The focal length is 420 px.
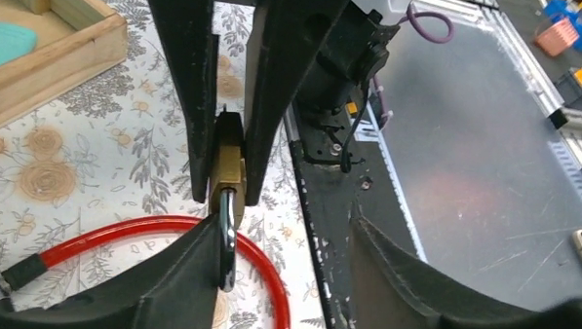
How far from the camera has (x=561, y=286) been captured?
1.650 ft

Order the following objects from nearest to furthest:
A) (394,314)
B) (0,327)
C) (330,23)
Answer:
(0,327) < (394,314) < (330,23)

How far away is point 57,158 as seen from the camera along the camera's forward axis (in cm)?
37.2

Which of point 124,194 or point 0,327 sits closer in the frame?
point 0,327

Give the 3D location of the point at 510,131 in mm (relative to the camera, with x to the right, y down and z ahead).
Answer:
(347, -51, 657)

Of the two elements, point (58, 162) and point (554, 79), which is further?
point (554, 79)

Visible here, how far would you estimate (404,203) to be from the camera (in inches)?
19.14

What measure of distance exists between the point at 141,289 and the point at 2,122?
0.367m

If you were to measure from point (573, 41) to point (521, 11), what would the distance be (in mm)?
491

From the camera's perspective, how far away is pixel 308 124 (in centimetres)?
49.2

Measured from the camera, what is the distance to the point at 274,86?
127 mm

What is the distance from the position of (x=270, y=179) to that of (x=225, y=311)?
14.6 cm

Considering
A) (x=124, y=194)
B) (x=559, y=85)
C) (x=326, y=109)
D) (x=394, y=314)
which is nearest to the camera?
(x=394, y=314)

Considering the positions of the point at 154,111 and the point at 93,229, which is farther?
the point at 154,111

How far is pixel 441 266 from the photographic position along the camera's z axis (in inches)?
17.83

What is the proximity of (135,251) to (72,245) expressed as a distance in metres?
0.049

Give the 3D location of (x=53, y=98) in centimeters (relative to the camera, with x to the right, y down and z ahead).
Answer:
(-22.9, -6.3, 40.3)

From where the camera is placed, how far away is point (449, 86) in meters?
0.669

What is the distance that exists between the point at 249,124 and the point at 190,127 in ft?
0.062

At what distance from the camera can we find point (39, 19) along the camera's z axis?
1.456ft

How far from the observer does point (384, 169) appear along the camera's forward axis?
0.505 metres

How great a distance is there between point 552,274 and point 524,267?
4.4cm

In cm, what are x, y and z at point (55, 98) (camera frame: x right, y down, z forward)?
(-22.8, -6.4, 40.5)
